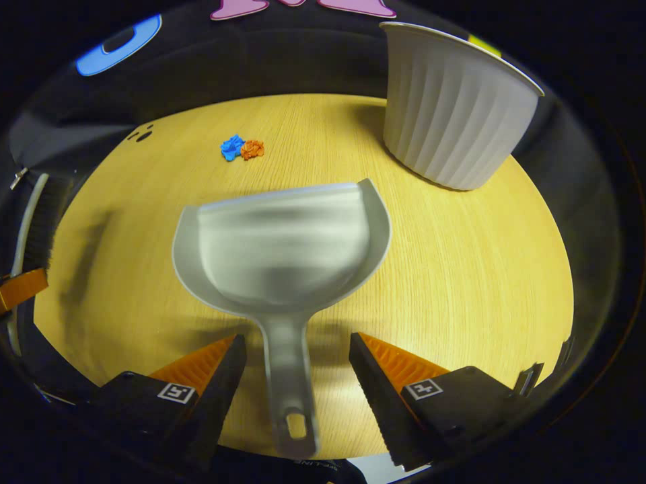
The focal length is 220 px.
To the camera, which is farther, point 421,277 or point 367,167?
point 367,167

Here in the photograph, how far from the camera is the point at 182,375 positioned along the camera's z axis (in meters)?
0.070

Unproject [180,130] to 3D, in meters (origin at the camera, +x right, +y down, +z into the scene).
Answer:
(-0.315, -0.301, 0.350)

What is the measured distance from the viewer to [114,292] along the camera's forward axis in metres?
0.164

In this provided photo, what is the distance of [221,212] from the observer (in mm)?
207

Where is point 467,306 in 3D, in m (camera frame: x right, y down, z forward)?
(0.151, 0.072, 0.175)

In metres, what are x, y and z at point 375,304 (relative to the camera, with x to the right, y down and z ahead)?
(0.047, 0.061, 0.178)

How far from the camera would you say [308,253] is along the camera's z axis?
0.193m

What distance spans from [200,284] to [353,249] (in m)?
0.140

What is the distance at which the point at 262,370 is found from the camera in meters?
0.146

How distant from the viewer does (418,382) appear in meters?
0.070

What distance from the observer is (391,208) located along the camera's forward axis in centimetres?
23.2

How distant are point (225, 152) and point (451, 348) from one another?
38.9 cm

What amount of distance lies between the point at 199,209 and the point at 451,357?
313 mm

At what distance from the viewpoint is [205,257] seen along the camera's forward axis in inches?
7.33

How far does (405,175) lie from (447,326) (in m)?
0.212

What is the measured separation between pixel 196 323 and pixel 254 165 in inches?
9.26

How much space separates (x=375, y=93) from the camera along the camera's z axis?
416 mm

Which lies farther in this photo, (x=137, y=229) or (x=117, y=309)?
(x=137, y=229)

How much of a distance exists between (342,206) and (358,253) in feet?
0.194
